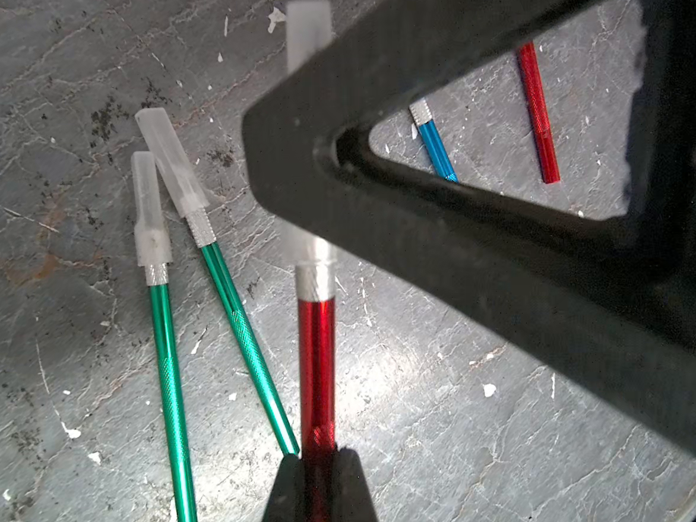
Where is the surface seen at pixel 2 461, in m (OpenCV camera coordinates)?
(-0.126, 0.069, 0.138)

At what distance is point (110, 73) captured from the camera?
0.149 m

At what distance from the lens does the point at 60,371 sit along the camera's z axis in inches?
5.68

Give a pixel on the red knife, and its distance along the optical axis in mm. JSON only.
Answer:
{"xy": [316, 359], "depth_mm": 82}

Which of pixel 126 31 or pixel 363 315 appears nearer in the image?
pixel 126 31

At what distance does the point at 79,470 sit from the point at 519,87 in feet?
0.882

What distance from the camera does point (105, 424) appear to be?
15.1 cm

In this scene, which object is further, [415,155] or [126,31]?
[415,155]

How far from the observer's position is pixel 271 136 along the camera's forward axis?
61 millimetres

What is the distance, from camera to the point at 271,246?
0.573ft

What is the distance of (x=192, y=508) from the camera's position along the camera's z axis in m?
0.159

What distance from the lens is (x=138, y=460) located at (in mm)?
156

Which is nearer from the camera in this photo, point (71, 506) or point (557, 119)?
point (71, 506)

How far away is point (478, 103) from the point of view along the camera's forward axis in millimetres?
216

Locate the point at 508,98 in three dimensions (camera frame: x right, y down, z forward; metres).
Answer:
(0.086, -0.083, 0.224)

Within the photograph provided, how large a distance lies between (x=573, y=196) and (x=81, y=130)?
0.830 feet

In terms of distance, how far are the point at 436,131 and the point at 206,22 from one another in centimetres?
11.3

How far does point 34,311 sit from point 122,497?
0.076 metres
